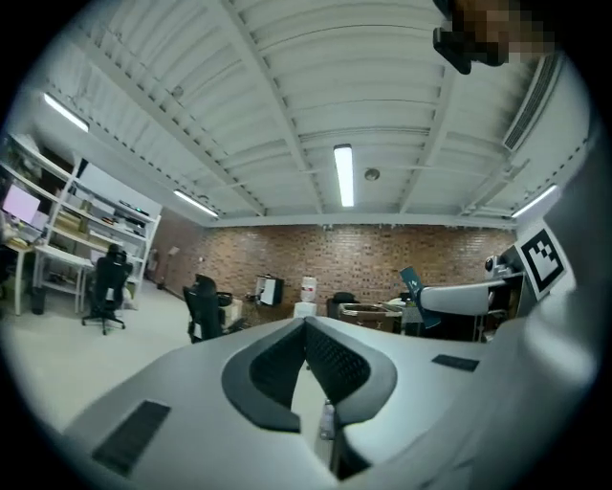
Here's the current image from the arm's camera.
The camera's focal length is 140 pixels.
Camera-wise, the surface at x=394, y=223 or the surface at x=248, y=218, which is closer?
the surface at x=394, y=223
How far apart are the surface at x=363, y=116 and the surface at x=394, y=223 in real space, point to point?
2.65 metres
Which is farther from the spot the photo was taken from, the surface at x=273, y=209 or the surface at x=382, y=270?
the surface at x=273, y=209
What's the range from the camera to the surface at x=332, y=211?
4.10 metres
